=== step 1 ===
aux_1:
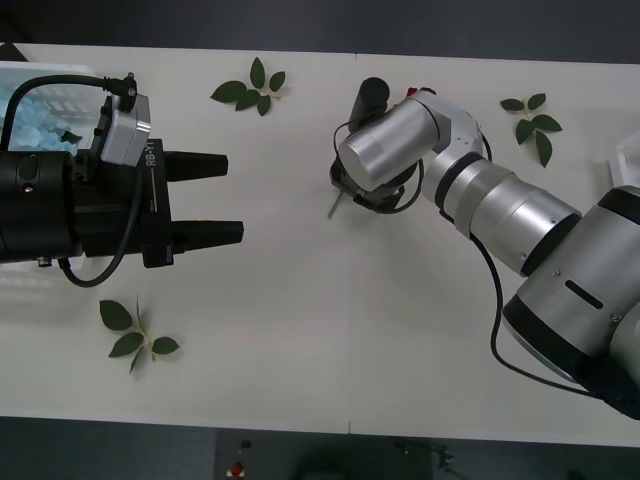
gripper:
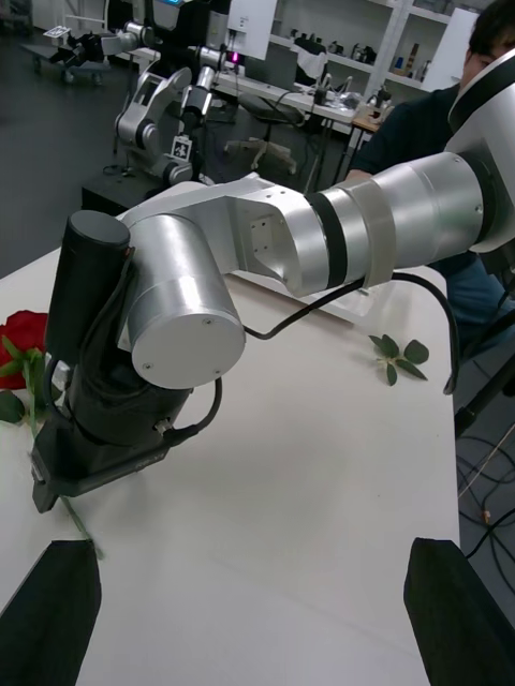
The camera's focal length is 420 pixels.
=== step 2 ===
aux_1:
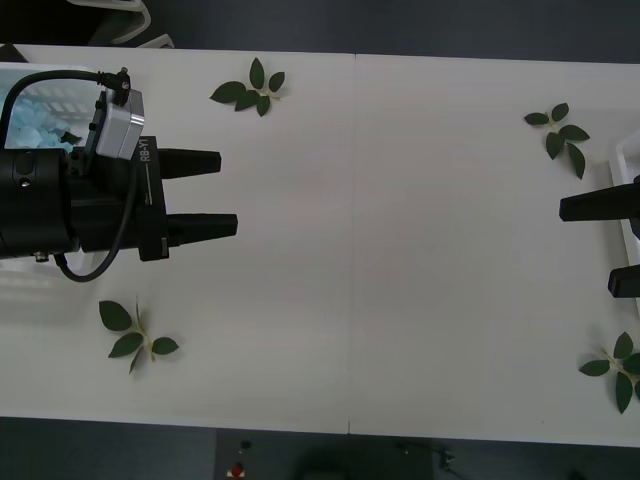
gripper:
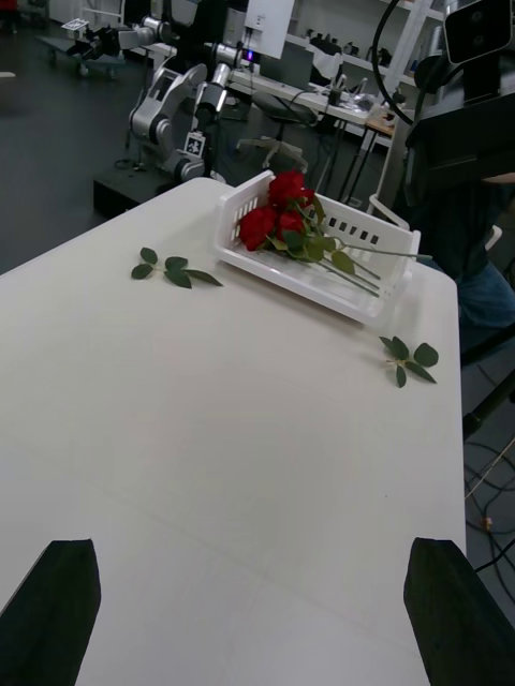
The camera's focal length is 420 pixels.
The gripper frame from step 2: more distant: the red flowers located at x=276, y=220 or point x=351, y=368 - The red flowers located at x=276, y=220
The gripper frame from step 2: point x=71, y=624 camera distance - 97 mm
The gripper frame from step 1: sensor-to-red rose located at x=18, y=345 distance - 482 mm
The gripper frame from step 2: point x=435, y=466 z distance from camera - 565 mm
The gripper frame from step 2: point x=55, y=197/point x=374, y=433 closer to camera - Point x=374, y=433
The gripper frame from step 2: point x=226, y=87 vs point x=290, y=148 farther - Point x=290, y=148
